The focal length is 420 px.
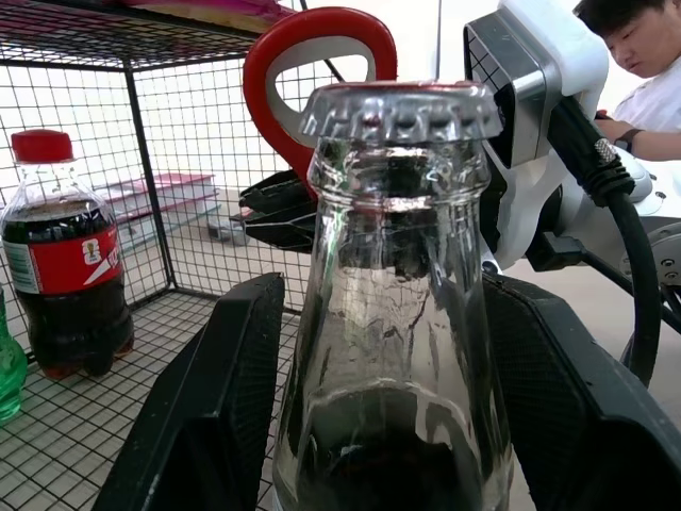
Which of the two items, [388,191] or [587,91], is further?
[587,91]

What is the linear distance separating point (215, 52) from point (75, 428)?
9.64 inches

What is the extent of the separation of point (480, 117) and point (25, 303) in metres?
0.312

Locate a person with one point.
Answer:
(634,53)

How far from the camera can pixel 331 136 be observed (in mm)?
72

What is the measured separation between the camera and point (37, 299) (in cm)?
26.8

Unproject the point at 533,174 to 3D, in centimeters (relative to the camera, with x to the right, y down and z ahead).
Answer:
(6.8, -2.9, 15.1)

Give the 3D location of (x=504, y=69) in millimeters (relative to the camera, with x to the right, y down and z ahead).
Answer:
(46, -53, 120)

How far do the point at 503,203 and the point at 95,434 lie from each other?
24.8 cm

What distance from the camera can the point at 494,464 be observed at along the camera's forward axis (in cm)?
7.2

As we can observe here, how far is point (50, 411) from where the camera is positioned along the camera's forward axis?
253 mm

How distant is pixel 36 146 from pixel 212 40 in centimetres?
11.4

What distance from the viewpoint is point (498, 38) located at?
0.126 m

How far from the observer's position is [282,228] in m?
0.173

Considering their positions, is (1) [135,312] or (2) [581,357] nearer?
(2) [581,357]

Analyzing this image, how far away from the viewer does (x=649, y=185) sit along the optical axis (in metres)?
0.200

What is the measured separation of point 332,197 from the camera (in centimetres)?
7.7

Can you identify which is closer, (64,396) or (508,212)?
(508,212)
